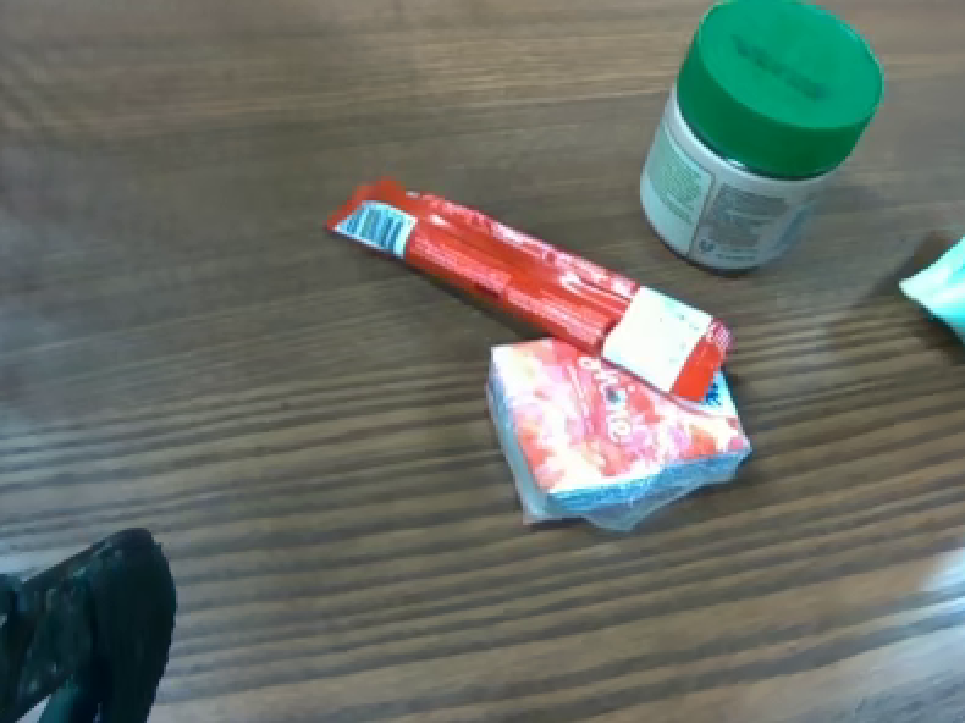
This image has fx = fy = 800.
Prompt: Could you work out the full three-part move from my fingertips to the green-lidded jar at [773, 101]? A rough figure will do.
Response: Right by 2 inches, then up by 1 inch, then forward by 7 inches

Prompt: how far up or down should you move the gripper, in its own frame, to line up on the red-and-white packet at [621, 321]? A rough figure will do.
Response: Down by 2 inches

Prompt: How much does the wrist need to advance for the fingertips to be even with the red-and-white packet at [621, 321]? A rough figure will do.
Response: 6 inches

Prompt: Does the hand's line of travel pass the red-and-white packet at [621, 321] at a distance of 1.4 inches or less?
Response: No

